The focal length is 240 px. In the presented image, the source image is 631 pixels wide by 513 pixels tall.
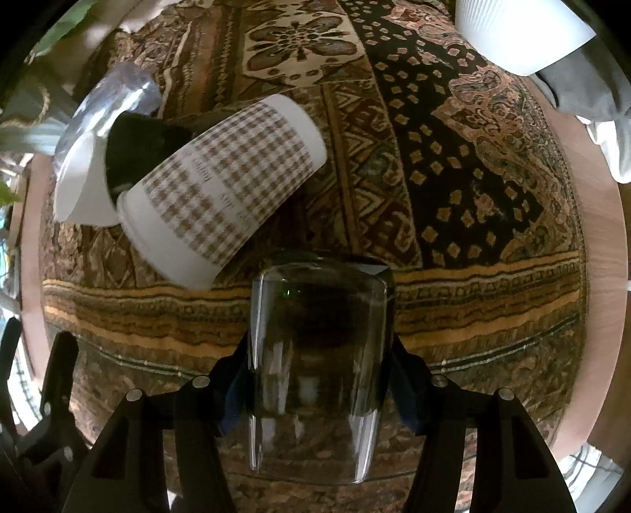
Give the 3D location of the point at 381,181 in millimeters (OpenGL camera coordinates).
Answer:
(39, 56, -140)

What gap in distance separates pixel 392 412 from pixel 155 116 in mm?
314

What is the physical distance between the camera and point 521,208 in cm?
13.0

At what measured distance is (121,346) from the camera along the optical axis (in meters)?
0.159

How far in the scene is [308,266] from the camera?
8.9 cm

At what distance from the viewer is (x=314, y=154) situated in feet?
0.357

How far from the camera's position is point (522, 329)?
131mm

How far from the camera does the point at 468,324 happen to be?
0.136m

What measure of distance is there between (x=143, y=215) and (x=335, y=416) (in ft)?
0.366

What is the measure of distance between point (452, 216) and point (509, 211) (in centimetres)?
5.2

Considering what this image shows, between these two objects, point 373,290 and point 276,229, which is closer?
point 373,290

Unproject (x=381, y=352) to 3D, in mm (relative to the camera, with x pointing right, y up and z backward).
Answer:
(24, -31, -87)

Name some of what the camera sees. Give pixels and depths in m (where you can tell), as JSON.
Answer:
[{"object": "clear glass", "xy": [318, 367]}, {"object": "patterned cloth", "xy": [454, 190], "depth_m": 0.136}, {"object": "checked paper cup", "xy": [221, 186], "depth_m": 0.090}]

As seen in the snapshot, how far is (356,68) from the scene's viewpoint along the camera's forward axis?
0.139 meters

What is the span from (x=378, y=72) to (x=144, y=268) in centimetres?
23.9

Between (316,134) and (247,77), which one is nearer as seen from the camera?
(316,134)

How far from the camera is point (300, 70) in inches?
5.63

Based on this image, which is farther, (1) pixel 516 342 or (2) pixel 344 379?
(1) pixel 516 342
